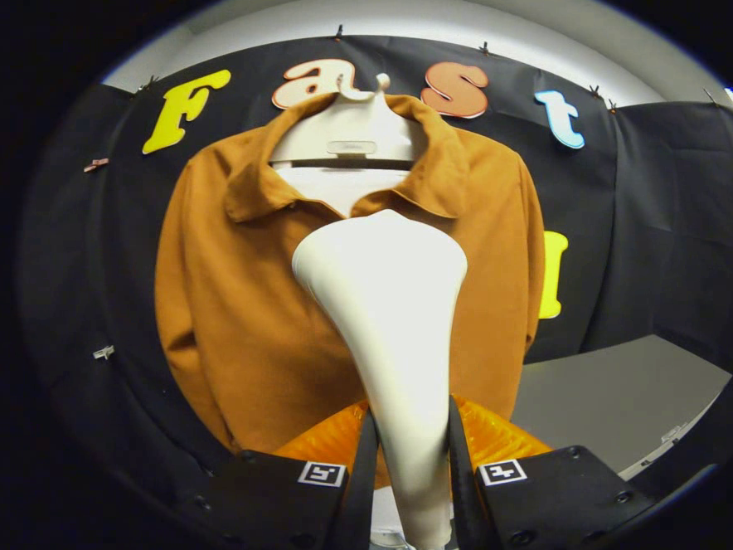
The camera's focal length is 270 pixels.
Question: distance from camera to the surface at (265, 263)? Round it. Spell it out.
Answer: twenty-four centimetres

Question: distance from camera to the brown shirt near (242, 304)? Round it. Spell it out.
Answer: twenty-four centimetres

Question: distance from camera to the grey table near (615, 396)? Round it. Spell it out.
Answer: twenty-five centimetres

Question: distance from camera to the surface at (292, 454)? Round it. Spell it out.
Answer: eight centimetres

Question: distance from camera to the surface at (622, 273)? Round it. Spell it out.
Answer: sixty-six centimetres

Question: distance from camera to the surface at (205, 327)? Round it. Spell it out.
Answer: twenty-four centimetres

Question: Can you tell me whether the surface at (421, 425) or the surface at (217, 389) is closer to the camera?
Answer: the surface at (421, 425)

Question: Could you estimate how far the surface at (267, 250) is from the camera? Round it. Spell it out.
Answer: twenty-four centimetres

